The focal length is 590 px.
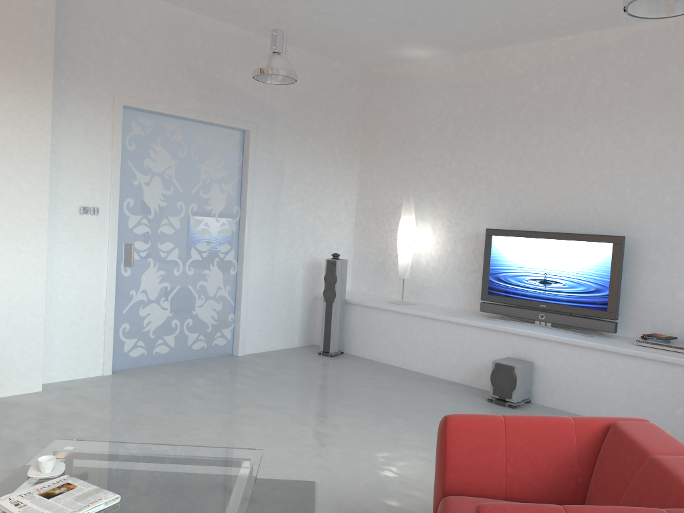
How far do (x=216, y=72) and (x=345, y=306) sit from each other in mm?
2974

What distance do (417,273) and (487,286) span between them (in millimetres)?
1104

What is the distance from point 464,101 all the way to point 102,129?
3.80 metres

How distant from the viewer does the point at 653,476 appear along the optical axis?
2.13 meters

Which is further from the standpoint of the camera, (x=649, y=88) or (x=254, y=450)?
(x=649, y=88)

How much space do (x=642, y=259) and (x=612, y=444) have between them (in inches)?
132

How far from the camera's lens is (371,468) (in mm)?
3720

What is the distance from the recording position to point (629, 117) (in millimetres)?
5426

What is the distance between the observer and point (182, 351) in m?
6.13

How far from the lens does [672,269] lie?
5176mm

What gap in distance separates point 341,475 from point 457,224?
148 inches

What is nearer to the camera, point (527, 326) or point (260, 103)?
point (527, 326)

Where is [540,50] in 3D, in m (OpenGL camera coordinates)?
(2.01, 2.09, -6.02)

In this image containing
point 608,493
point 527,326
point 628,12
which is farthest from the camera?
point 527,326

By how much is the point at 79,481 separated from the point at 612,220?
4883mm

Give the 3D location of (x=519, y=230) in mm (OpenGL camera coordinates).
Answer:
(1768, 256, -5904)

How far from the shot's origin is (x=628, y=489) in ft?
7.29

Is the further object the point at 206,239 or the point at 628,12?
the point at 206,239

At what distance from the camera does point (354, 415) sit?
4.73 meters

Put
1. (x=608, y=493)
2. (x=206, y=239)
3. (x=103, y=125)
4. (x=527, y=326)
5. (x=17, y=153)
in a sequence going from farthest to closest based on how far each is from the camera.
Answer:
(x=206, y=239) → (x=527, y=326) → (x=103, y=125) → (x=17, y=153) → (x=608, y=493)

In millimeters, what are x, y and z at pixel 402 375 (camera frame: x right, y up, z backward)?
(627, -1229, -6140)

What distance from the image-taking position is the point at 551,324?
232 inches

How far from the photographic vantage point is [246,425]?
435 cm
